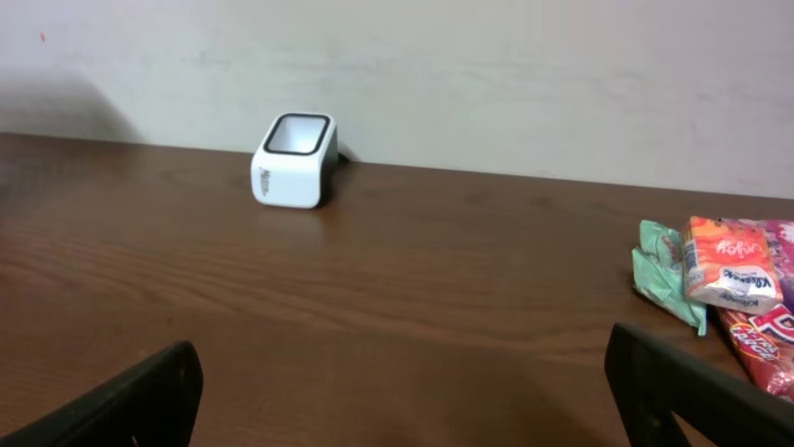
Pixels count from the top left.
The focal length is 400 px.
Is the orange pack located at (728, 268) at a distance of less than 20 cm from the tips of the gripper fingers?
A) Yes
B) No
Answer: B
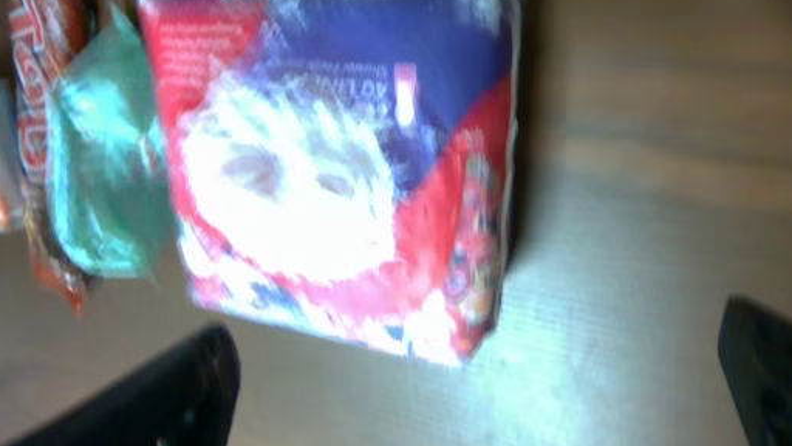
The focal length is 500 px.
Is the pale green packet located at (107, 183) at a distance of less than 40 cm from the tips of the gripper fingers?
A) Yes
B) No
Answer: A
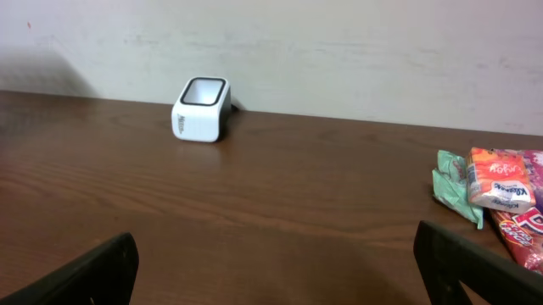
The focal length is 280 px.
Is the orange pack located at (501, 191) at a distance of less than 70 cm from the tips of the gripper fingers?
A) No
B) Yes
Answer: B
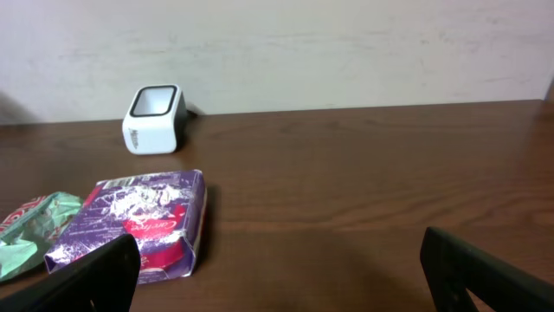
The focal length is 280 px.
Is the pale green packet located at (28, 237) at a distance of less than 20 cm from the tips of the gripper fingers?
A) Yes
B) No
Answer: B
